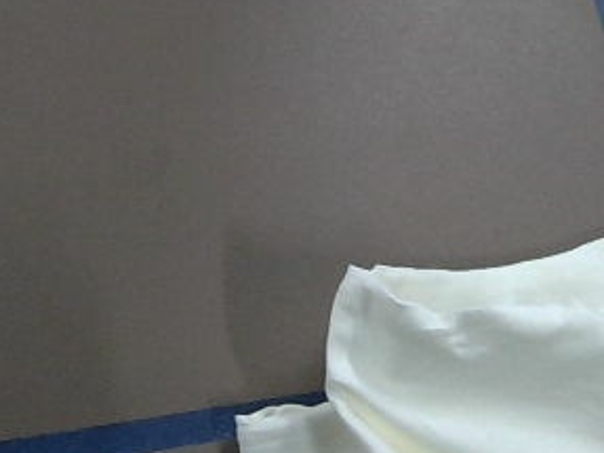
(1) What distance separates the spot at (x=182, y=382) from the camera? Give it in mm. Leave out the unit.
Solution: 305
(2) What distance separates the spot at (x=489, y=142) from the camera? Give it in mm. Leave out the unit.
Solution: 345
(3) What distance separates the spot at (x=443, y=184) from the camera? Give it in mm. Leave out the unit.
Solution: 338
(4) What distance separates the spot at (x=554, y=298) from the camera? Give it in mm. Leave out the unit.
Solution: 327
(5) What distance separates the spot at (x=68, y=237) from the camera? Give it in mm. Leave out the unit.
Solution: 313
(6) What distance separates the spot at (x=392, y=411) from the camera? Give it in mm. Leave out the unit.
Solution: 303
